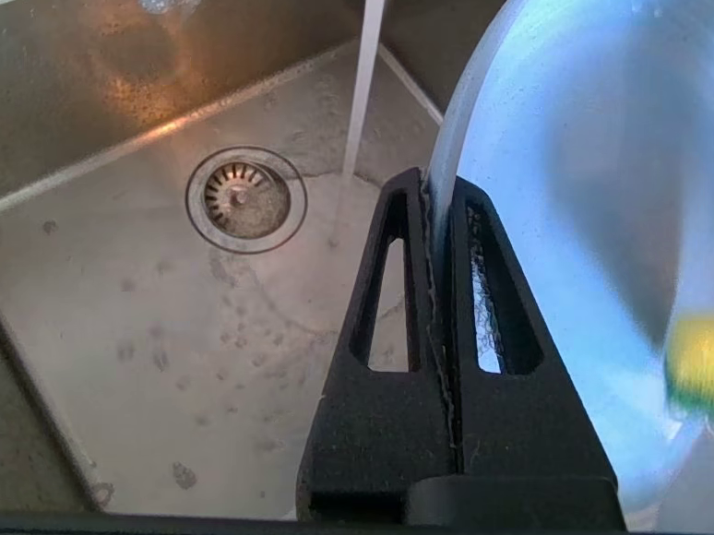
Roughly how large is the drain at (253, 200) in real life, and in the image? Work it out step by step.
Actual size ≈ 10.8 cm
Opposite edges: (186, 200), (305, 200)
Size in pixels = 305 - 186 = 119 px
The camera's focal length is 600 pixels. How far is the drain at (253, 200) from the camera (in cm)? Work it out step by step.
Distance = focal length * actual size / size in pixels = 600 * 10.8 / 119 = 54.5 cm
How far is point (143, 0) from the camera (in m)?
0.439
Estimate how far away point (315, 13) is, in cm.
57.4
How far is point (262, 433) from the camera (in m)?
0.478
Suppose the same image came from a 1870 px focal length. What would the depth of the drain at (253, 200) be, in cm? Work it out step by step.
Distance = focal length * actual size / size in pixels = 1870 * 10.8 / 119 = 169.7 cm
